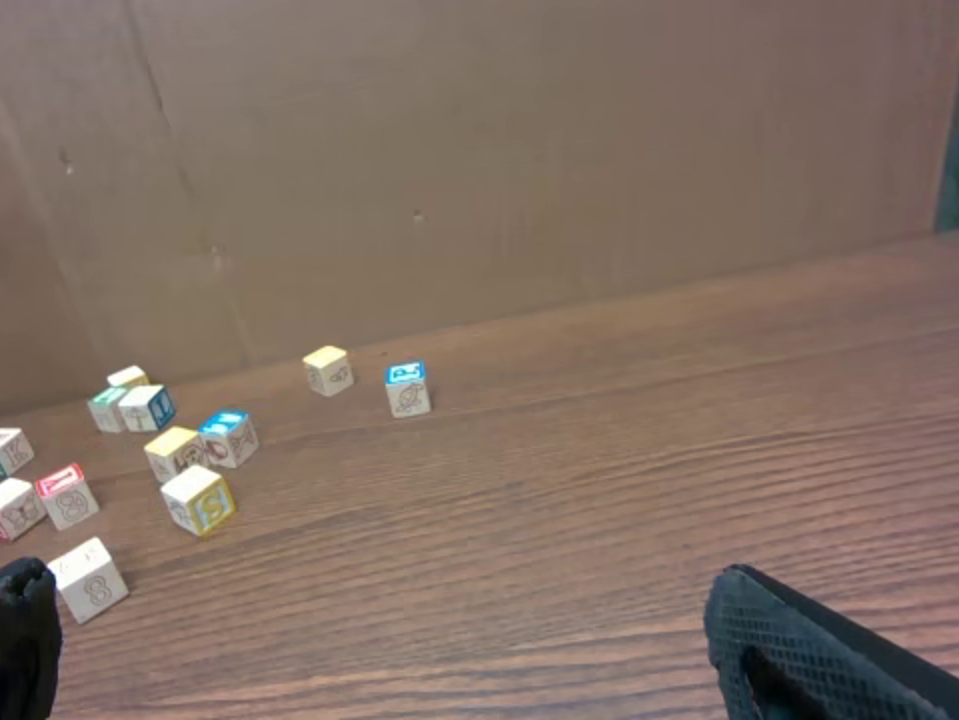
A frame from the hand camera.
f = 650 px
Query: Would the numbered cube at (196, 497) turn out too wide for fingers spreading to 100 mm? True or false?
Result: false
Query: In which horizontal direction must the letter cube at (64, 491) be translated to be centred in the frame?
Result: right
